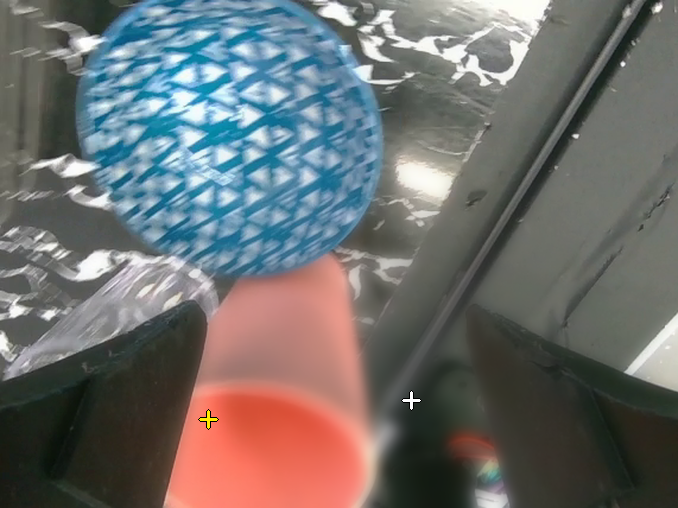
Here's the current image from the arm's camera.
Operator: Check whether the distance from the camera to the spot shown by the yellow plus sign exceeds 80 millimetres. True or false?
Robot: true
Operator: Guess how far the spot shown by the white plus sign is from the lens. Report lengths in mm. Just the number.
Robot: 323
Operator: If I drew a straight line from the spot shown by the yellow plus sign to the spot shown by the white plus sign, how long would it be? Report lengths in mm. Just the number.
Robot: 164
